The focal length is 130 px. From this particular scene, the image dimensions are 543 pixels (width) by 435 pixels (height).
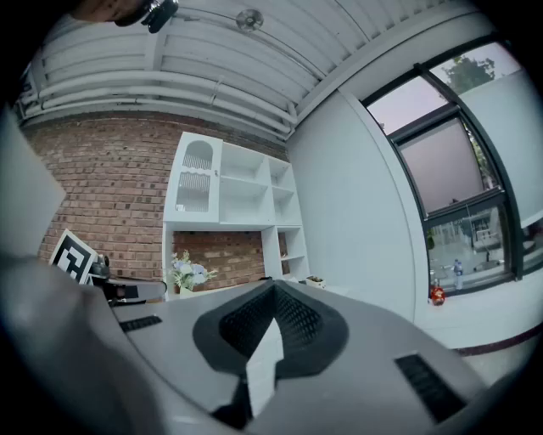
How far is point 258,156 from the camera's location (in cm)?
106.4

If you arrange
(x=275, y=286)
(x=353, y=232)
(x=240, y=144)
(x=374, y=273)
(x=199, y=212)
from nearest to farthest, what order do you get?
(x=275, y=286) < (x=199, y=212) < (x=374, y=273) < (x=353, y=232) < (x=240, y=144)

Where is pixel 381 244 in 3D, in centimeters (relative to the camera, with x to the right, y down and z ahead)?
(80.6, 19.9, 78.5)

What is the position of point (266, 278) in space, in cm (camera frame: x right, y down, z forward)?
(-5.3, 46.0, 91.9)

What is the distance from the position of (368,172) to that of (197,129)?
5.487 ft

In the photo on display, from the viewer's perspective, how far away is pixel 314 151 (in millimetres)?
1370

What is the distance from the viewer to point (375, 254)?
32.06 inches

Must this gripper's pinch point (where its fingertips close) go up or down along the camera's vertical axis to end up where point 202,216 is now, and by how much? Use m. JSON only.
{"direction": "up", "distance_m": 0.061}

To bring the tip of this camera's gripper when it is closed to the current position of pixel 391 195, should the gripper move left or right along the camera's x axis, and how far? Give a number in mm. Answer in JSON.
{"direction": "right", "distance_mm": 873}

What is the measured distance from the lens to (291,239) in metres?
1.166

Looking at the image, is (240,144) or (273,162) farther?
(240,144)

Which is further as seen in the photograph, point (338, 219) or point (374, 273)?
point (338, 219)

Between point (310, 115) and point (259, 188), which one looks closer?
point (259, 188)

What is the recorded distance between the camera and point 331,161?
1.184 meters

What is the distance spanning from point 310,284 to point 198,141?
1217 millimetres

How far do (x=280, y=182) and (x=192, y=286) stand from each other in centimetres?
118.9

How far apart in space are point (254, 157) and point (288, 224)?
65.4 cm

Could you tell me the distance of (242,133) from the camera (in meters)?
1.389

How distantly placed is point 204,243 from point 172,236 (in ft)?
0.797

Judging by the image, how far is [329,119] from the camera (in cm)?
117.5

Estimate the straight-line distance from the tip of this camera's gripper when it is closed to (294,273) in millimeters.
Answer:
1109

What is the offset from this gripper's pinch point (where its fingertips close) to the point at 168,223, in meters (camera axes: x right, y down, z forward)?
(-0.548, -0.020, 0.457)

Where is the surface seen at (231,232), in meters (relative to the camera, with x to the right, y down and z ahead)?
(-0.357, 0.123, 1.038)

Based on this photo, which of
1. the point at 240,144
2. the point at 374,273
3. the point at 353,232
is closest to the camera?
the point at 374,273

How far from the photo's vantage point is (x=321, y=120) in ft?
4.194

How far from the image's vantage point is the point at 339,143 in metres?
1.095

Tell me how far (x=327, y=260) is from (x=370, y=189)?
2.495 ft
